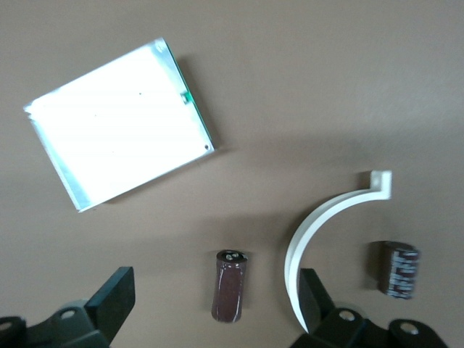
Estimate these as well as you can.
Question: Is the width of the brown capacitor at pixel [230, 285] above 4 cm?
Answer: No

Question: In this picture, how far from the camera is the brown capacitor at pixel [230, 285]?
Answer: 26.3 cm

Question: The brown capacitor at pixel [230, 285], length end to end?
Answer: 6.7 cm

